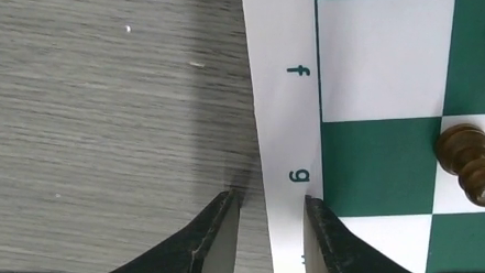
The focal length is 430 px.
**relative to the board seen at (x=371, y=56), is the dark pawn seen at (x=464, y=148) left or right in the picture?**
right

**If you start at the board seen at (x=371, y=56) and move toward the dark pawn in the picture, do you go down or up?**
down

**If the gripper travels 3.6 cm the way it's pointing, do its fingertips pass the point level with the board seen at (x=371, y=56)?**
yes

